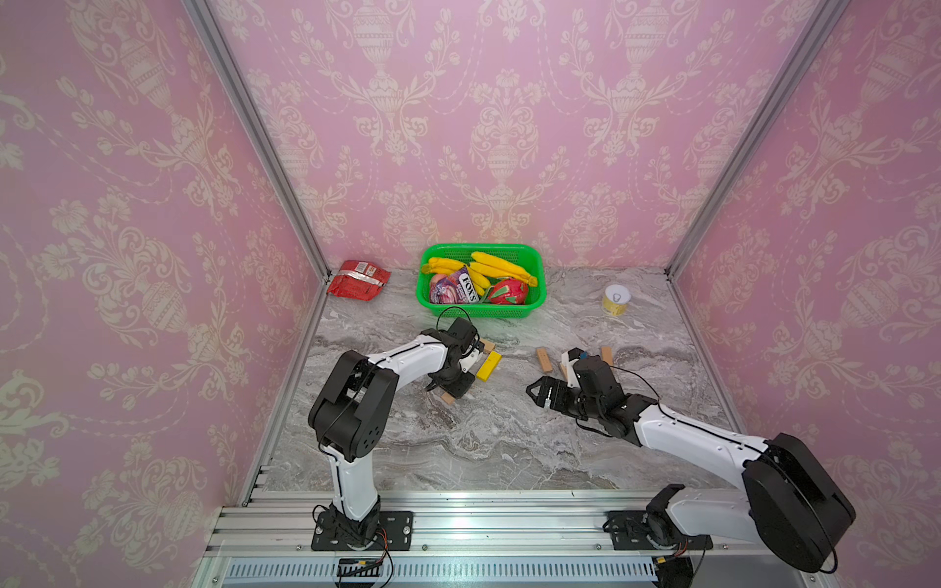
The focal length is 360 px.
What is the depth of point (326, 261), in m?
1.24
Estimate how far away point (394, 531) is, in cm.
75.3
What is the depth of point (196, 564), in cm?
72.4
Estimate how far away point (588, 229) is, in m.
1.13
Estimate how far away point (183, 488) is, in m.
0.68
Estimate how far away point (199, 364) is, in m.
0.72
